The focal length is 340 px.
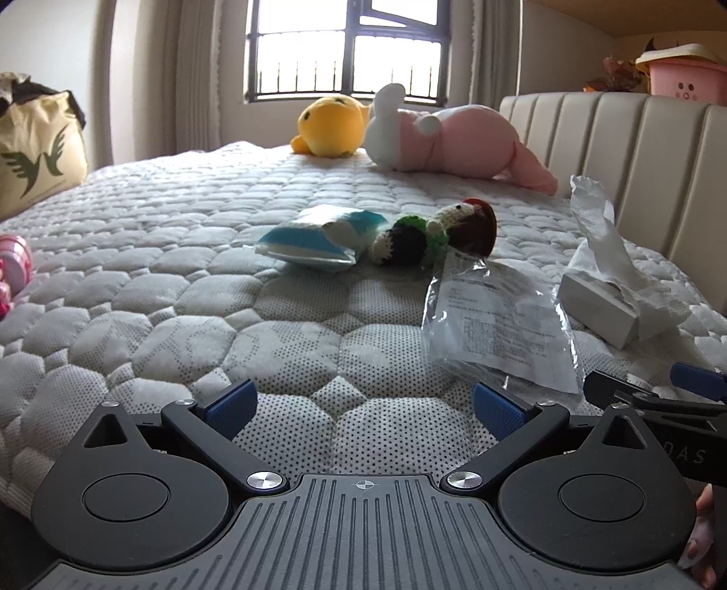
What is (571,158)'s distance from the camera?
29.94 inches

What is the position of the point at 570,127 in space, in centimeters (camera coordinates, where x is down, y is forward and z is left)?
(-49.0, 74.8, -58.9)

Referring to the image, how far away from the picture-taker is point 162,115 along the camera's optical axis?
1.813 m

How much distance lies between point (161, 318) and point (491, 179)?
86.4 cm

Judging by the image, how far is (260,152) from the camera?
1.172 metres

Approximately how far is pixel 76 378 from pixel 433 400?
0.231 metres

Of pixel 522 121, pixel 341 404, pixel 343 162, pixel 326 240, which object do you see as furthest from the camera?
pixel 522 121

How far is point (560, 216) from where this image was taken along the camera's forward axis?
55.7cm

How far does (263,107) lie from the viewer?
1.960m

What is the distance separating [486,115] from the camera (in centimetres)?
72.2

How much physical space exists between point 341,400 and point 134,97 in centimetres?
228.5

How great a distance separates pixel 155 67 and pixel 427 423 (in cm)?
256.1

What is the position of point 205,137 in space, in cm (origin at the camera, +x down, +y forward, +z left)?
(-109.3, 193.4, 107.4)

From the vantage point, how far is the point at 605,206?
274mm

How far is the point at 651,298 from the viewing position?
227mm

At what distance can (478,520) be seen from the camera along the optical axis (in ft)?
0.159

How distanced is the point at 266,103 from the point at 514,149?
1843mm

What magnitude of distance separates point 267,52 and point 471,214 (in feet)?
7.706

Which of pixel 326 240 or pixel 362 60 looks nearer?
pixel 326 240

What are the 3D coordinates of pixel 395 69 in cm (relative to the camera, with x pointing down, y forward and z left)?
(-153.7, 189.6, -20.9)

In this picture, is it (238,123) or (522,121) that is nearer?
(522,121)

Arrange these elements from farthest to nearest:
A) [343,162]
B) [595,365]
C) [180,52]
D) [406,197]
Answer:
[180,52]
[343,162]
[406,197]
[595,365]
